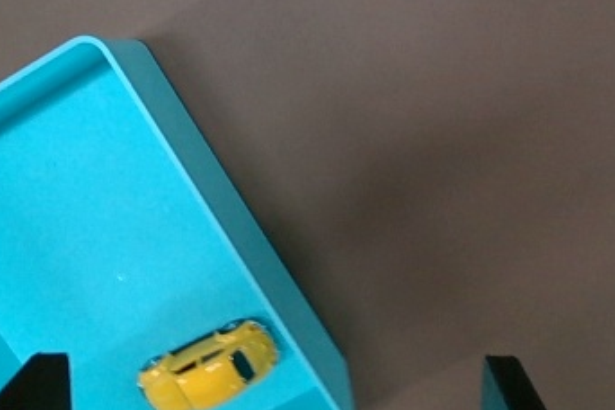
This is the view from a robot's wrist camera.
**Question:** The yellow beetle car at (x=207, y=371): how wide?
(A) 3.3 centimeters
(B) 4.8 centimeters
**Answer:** B

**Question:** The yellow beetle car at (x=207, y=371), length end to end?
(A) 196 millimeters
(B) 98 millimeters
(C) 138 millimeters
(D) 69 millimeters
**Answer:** B

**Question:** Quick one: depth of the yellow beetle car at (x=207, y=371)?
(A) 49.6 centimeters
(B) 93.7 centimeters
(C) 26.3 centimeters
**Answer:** A

